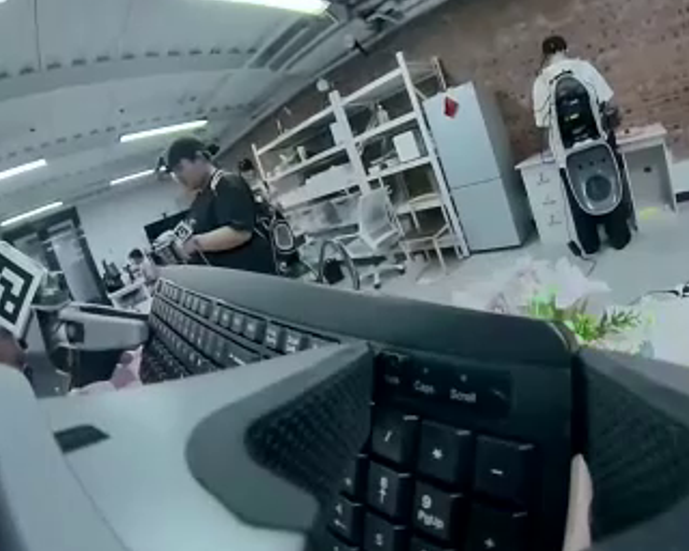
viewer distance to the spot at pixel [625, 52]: 5.0 feet
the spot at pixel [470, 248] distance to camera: 9.6 feet
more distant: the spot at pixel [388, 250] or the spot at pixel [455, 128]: the spot at pixel [388, 250]
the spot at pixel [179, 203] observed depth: 25.8 feet
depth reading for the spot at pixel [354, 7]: 9.0 feet
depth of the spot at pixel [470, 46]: 8.1 feet
